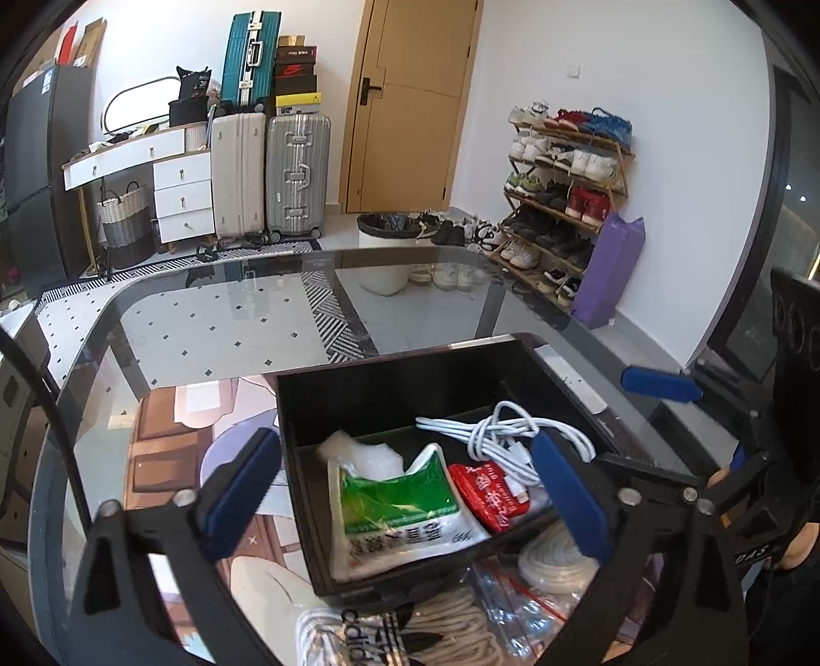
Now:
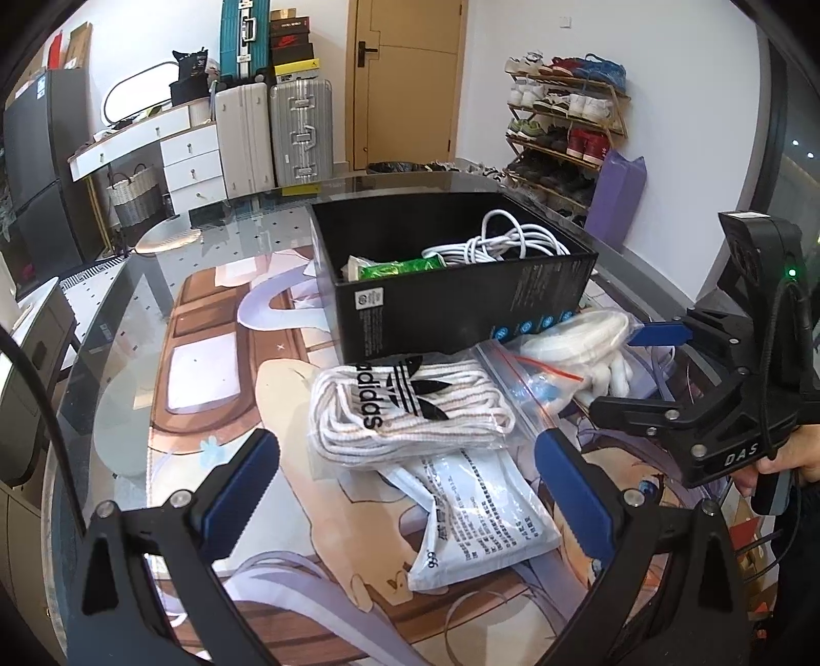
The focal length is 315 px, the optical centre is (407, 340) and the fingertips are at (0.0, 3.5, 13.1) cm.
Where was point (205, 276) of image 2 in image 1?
[163, 401]
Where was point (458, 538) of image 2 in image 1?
out of view
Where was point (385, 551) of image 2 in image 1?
out of view
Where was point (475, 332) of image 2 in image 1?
[470, 552]
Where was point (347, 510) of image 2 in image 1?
out of view
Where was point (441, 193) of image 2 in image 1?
[442, 351]
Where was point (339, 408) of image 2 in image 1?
[327, 662]
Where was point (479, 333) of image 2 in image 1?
[475, 552]
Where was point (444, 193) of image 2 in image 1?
[445, 351]
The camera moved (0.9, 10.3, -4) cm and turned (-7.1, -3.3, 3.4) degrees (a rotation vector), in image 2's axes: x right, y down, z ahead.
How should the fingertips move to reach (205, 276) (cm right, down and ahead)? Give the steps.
In image 1: (163, 401)
Lens distortion: too large to triangulate
Depth by eye ~ 26.8 cm
Right of the camera ~ -20.6 cm
Down from the camera ~ -6.6 cm
From the fingertips = (right, down, depth) - fingertips = (-20.6, -6.6, 26.8) - (0.0, 3.5, 13.1) = (-20.6, -10.1, 13.7) cm
Between the fingers? no
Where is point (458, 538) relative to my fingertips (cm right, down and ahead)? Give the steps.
In image 1: out of view, so can't triangulate
Depth by eye ~ 11.1 cm
Right of the camera ~ 2.1 cm
Down from the camera ~ 8.2 cm
From the fingertips = (right, down, depth) - fingertips = (2.1, 8.2, 11.1) - (0.0, 3.5, 13.1) = (2.1, 4.7, -2.0) cm
Between the fingers? no
